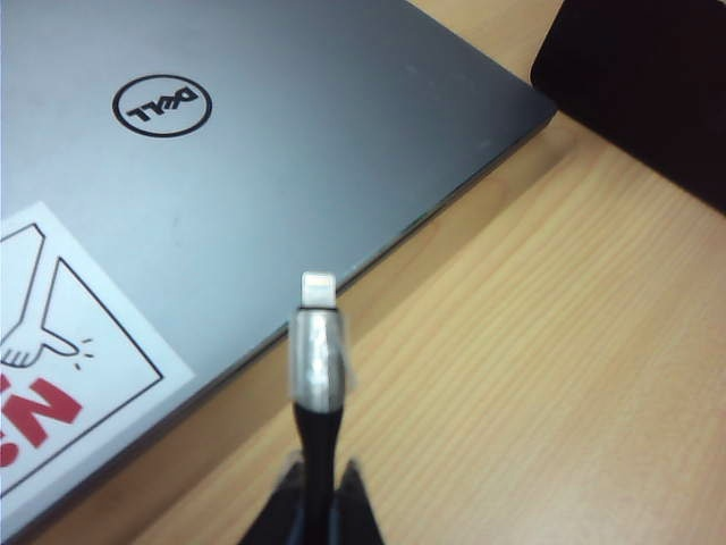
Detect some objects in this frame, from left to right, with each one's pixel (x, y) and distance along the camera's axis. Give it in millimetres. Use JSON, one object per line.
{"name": "gray Dell laptop", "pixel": [172, 173], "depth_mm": 205}
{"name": "black rectangular object", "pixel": [648, 76], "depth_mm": 258}

